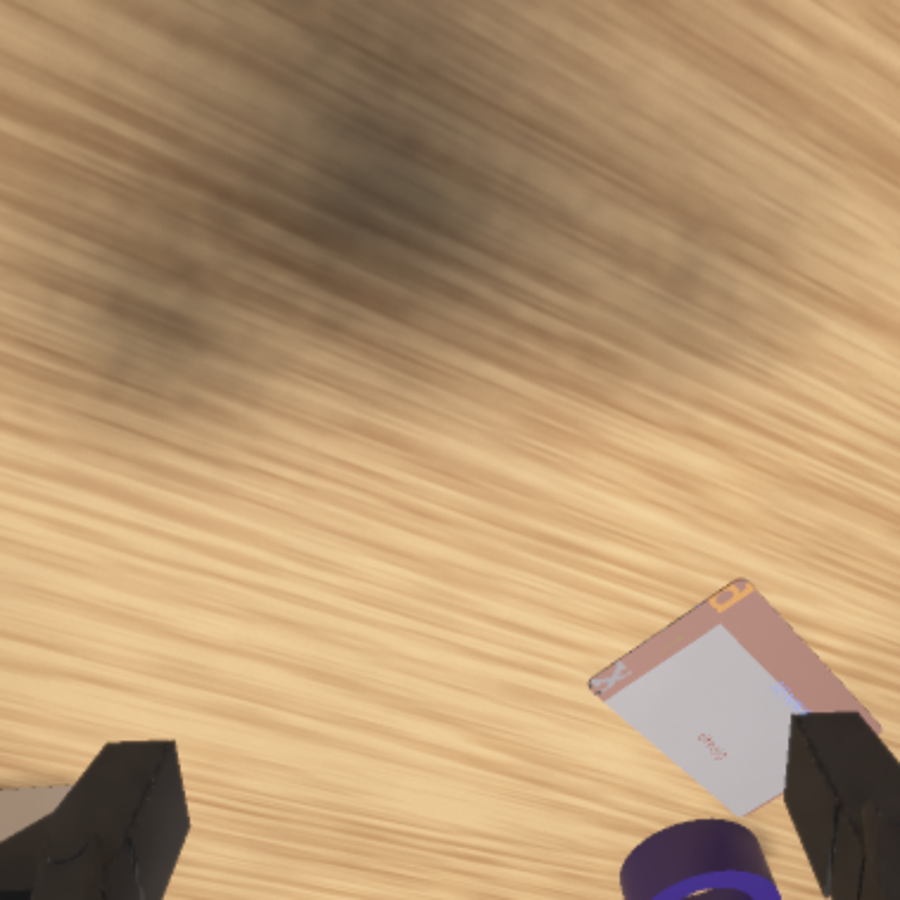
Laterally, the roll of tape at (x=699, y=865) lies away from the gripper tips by 6.4 cm to the right.
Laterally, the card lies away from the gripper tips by 6.9 cm to the right.
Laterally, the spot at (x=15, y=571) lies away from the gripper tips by 10.9 cm to the left.
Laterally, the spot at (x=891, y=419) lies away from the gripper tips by 10.0 cm to the right.
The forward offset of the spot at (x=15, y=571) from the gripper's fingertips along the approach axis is 8.7 cm.
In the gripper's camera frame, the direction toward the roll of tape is down.
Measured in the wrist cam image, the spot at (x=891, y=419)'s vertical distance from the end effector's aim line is 1.9 cm up.
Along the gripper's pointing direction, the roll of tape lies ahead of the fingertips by 11.1 cm.
